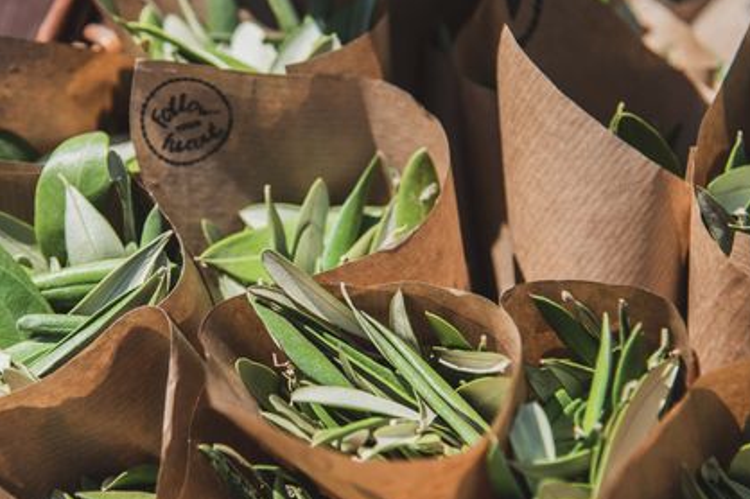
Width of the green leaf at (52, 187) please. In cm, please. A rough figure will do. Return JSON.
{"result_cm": 2}
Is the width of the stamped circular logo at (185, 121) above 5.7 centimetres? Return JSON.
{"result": false}
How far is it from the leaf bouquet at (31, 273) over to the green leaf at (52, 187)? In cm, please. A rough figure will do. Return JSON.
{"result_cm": 3}
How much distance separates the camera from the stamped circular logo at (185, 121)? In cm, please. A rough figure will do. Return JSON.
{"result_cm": 61}
